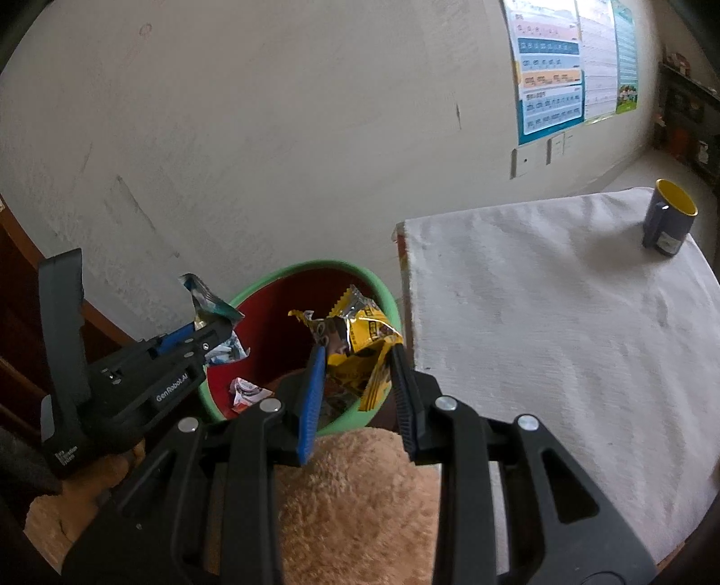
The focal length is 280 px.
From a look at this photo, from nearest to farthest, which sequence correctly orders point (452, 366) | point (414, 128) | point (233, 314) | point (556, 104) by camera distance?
point (233, 314) → point (452, 366) → point (414, 128) → point (556, 104)

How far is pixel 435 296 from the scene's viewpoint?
11.73 inches

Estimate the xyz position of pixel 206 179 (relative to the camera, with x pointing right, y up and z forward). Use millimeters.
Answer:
(-234, 160, 360)

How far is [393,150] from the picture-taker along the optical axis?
17.92 inches

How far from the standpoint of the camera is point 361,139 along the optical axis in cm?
42.1

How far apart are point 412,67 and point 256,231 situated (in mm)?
396

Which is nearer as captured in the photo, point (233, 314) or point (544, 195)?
point (233, 314)

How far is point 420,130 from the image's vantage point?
17.52 inches

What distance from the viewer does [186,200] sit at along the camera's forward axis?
36.7cm

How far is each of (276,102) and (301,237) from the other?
0.812 feet

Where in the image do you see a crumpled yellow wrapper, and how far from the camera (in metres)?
(356, 333), 0.125 metres

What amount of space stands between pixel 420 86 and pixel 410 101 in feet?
0.118

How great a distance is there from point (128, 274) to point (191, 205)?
0.197 m

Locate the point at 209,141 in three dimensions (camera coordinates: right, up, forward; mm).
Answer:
(-220, 208, 326)

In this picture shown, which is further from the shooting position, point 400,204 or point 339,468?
point 400,204

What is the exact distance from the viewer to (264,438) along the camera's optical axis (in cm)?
6.3

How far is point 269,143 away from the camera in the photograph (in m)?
0.369

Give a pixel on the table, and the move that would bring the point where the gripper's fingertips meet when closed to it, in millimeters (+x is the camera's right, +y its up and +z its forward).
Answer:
(563, 324), offset (211, -7, 98)

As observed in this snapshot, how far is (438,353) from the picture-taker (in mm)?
255
